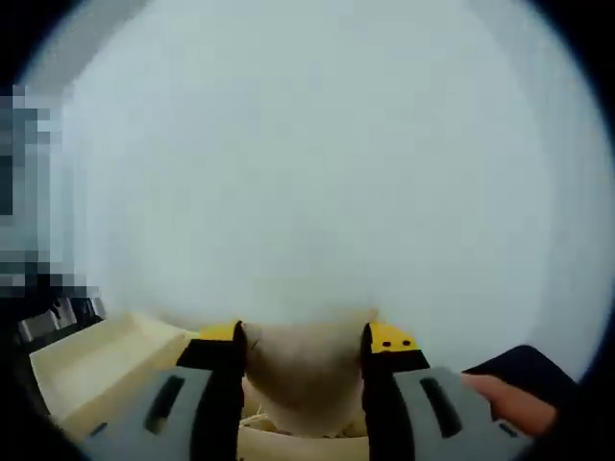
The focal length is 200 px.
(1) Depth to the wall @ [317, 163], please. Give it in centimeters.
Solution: 21.4 centimeters
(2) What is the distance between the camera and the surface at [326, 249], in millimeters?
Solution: 222 millimeters
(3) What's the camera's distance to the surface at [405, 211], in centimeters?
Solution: 20.6 centimeters
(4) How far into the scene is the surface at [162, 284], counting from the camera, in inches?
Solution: 10.0 inches
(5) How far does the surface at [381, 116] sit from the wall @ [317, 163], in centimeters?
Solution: 10.0 centimeters
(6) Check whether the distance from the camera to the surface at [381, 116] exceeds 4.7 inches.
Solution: Yes
